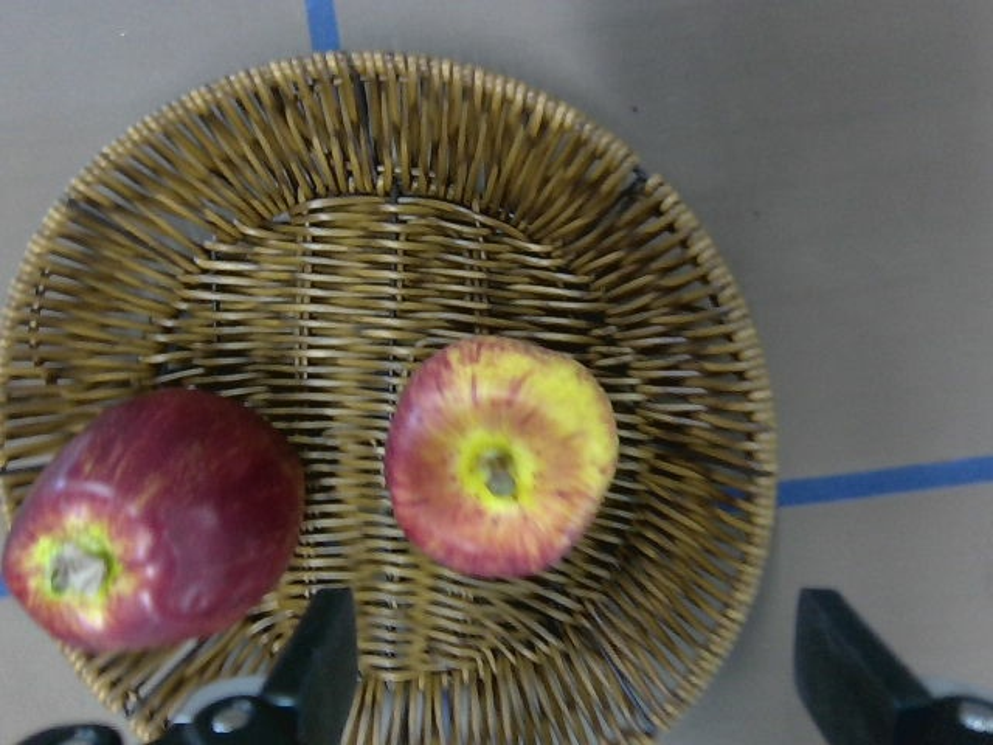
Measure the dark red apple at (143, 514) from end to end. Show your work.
Real span ≈ 7.0 cm
Edges: (70, 441), (245, 615)
Span in the image = √((245 - 70)² + (615 - 441)²) = 247 px
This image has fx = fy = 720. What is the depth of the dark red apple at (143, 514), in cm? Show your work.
Depth = focal length × real span / span in the image = 720 × 7.0 / 247 = 20.4 cm
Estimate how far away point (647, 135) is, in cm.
24.7
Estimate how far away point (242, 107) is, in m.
0.22
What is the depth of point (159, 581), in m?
0.19
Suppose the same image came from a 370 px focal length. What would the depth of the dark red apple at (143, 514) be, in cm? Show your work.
Depth = focal length × real span / span in the image = 370 × 7.0 / 247 = 10.5 cm
